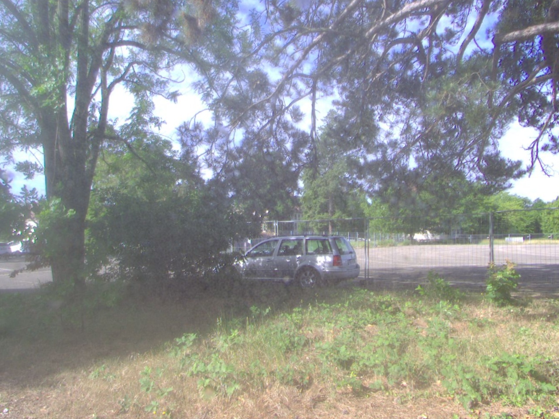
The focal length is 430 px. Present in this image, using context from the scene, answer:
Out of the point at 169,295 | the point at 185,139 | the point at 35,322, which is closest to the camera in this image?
the point at 35,322

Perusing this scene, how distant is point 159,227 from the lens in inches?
340

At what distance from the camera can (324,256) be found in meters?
11.1

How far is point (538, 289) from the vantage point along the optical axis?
1142cm

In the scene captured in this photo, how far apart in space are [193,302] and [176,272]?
70 centimetres

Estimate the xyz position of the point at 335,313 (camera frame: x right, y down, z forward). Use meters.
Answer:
(0.88, 1.56, 6.70)

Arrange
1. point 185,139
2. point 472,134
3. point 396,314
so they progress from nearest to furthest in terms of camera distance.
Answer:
point 396,314 < point 185,139 < point 472,134

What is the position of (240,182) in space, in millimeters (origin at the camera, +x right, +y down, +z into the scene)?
(-912, -594, 10118)

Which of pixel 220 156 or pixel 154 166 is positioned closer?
pixel 220 156

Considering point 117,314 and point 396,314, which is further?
point 117,314

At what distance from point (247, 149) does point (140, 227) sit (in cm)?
279

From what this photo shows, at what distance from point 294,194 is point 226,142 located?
2.90 metres

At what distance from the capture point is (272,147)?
30.1ft

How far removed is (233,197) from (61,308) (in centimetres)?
397

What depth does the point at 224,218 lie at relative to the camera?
9.96 metres

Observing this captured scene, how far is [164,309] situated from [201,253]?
140 centimetres

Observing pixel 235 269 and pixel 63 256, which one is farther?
pixel 235 269

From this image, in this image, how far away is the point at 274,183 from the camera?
32.7 ft

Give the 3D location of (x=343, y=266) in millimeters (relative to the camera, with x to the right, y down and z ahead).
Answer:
(1654, 1417, 11075)

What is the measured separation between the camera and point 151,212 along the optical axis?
7.74 meters

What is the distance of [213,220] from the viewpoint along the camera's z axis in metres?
9.57

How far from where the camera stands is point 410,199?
39.5 ft

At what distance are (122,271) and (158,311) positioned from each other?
3.77 ft
